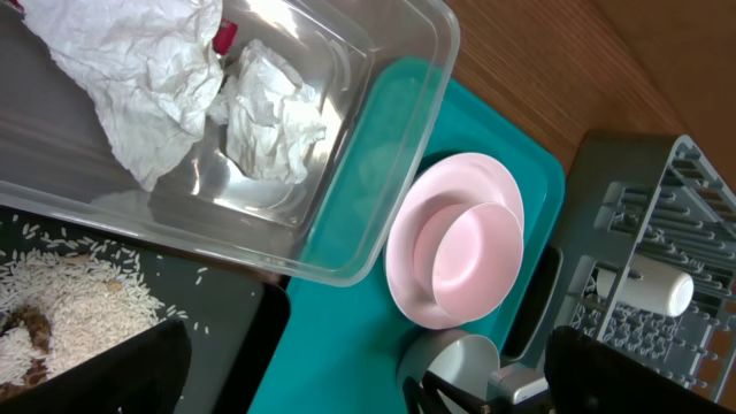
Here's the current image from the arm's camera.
What's the sideways correction so the jaws line up with the teal tray at pixel (349, 334)?
Answer:
0.8 in left
To center the gripper on the pink plate at pixel (468, 178), go left or right?
Options: left | right
Answer:
right
How far ahead of the fingertips is the pink plate at pixel (468, 178), measured along the gripper's pointing direction?
Options: 11.6 in | 19.7 in
Answer:
11.6 in
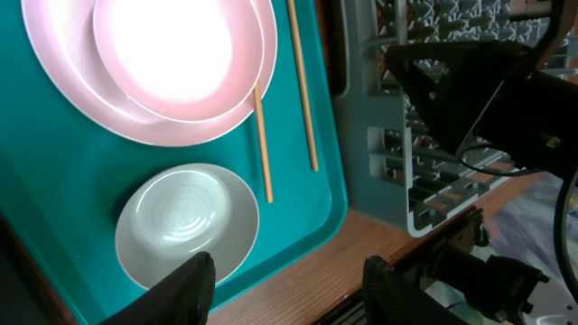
What's the sideways correction so the jaws line up with the teal tray at pixel (75, 170)?
Options: 6.8 in left | 6.8 in right
Answer:
6.8 in left
To center the gripper on the pink bowl at pixel (179, 46), go left or right?
Options: left | right
Answer:
left
How far ahead of the fingertips is the teal tray at pixel (75, 170), measured along the gripper's pointing direction?
Options: 5.4 in | 3.7 in
Answer:
5.4 in
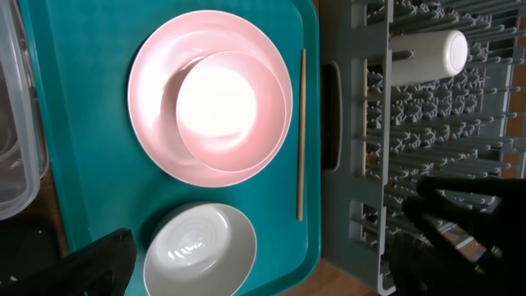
What's the sideways correction so the jaws line up with the teal tray at pixel (88, 34)?
Options: 6.2 in left | 6.2 in right
Answer:
6.2 in left
To center the gripper on the pink plate at pixel (203, 33), go left or right?
Options: left | right
Answer:
left
How far ahead of the fingertips is the teal tray at pixel (88, 34), measured along the gripper's pointing direction?
Options: 3.4 in | 0.7 in | 1.6 in | 7.4 in
Answer:
7.4 in
